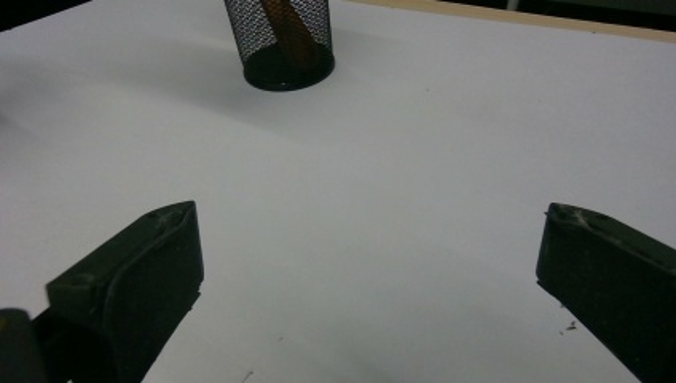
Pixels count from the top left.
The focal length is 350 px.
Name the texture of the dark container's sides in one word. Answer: Mesh
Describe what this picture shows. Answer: A black mesh holder with a brown item inside stands on a white surface, with two dark gripper fingers in the foreground.
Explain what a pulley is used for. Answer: A pulley redirects or reduces the force needed to lift a load with a rope or cable.
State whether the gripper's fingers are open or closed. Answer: Open, spread apart
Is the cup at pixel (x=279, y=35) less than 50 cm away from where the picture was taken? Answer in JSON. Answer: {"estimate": true}
